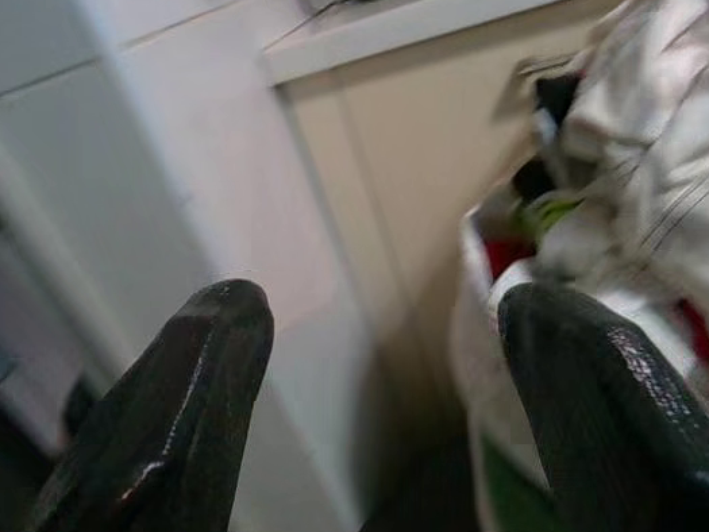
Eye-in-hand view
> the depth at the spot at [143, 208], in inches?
It's roughly 15.8 in from the lens.
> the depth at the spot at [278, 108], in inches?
It's roughly 22.8 in from the lens.
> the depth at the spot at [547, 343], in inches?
It's roughly 3.4 in from the lens.
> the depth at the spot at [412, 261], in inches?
It's roughly 26.6 in from the lens.
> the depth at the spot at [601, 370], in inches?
It's roughly 2.8 in from the lens.
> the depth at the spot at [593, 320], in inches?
It's roughly 3.1 in from the lens.
